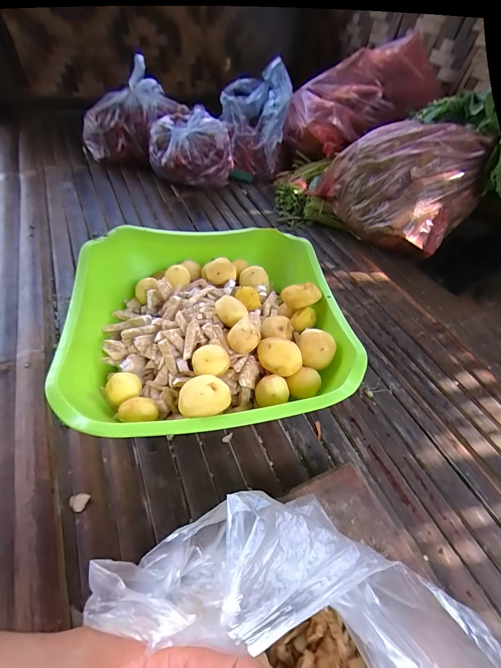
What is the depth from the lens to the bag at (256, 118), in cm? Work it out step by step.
Edges: (272, 61), (272, 178)
True size parallel to the image plane: about 26.5 cm
Size in the image = 178 - 61 = 117 px
Focal length: about 340 px
Distance = focal length * true size / size in the image = 340 * 26.5 / 117 = 77.0 cm
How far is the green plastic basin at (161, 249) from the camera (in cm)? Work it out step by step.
Edges: (49, 365), (368, 363)
True size parallel to the image plane: about 36.4 cm
Size in the image = sqrt((368 - 49)^2 + (365 - 363)^2) = 319 px
Distance = focal length * true size / size in the image = 340 * 36.4 / 319 = 38.8 cm
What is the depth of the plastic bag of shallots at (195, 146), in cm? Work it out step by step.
Edges: (148, 146), (230, 146)
True size parallel to the image plane: about 16.5 cm
Size in the image = 230 - 148 = 82 px
Distance = focal length * true size / size in the image = 340 * 16.5 / 82 = 68.4 cm
